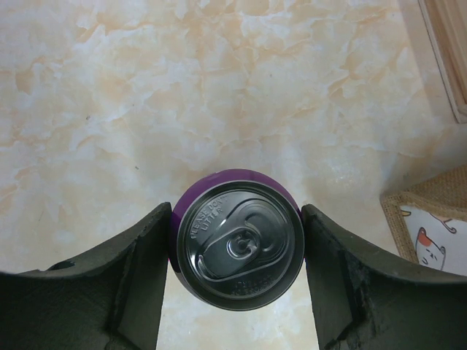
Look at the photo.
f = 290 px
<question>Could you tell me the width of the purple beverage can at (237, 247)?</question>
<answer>5.8 centimetres</answer>
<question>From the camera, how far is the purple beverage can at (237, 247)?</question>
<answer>11.9 centimetres</answer>
